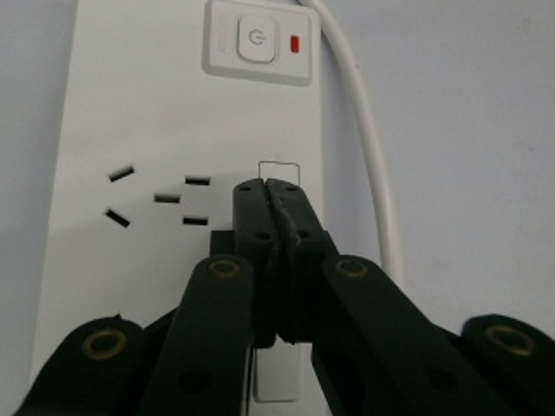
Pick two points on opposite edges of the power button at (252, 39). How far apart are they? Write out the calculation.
True size: about 1.3 cm
Edges: (238, 39), (274, 39)
Size in the image = 274 - 238 = 36 px
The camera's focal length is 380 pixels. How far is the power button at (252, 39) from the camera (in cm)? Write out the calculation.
Distance from the camera = focal length * true size / size in the image = 380 * 1.3 / 36 = 13.7 cm
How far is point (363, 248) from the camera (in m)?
0.152
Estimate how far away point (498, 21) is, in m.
0.189
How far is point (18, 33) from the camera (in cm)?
14.2
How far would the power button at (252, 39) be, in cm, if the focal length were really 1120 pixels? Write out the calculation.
Distance from the camera = focal length * true size / size in the image = 1120 * 1.3 / 36 = 40.4 cm
